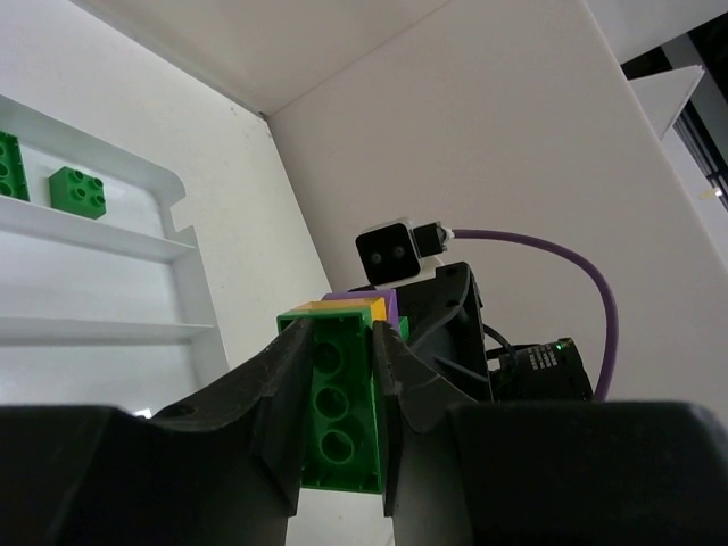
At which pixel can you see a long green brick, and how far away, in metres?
(338,427), 0.143 metres

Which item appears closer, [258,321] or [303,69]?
[258,321]

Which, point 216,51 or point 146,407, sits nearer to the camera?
point 146,407

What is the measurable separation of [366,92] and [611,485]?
828mm

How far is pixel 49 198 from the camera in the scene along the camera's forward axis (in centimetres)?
33.6

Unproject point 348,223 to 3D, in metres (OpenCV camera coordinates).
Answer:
(-0.032, -0.099, 0.793)

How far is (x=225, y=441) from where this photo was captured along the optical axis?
0.055 meters

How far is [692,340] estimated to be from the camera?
611 mm

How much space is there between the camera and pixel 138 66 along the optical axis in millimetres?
516

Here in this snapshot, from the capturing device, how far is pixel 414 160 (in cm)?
75.1

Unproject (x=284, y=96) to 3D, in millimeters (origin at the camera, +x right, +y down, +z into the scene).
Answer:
(-149, -336, 812)

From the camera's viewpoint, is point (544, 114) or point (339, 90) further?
point (339, 90)

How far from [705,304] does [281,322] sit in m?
0.675

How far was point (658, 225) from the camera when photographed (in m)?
0.626

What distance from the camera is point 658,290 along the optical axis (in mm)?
625

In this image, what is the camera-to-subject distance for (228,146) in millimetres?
636

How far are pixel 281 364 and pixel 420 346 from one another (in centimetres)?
11.5

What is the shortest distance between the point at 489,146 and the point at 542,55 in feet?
0.511
